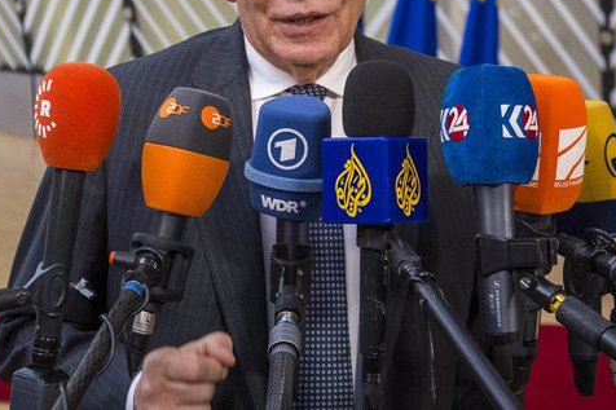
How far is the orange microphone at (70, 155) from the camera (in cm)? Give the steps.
Edges: (77, 61), (48, 409)
True size across the view ~ 36.3 cm
Size in the image = sqrt((77 - 48)**2 + (409 - 61)**2) = 349 px
Focal length ~ 1260 px
Distance = focal length * true size / size in the image = 1260 * 36.3 / 349 = 131.1 cm
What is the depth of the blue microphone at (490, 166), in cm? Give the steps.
Edges: (514, 66), (514, 388)
True size across the view ~ 33.2 cm
Size in the image = 388 - 66 = 322 px
Distance = focal length * true size / size in the image = 1260 * 33.2 / 322 = 129.9 cm
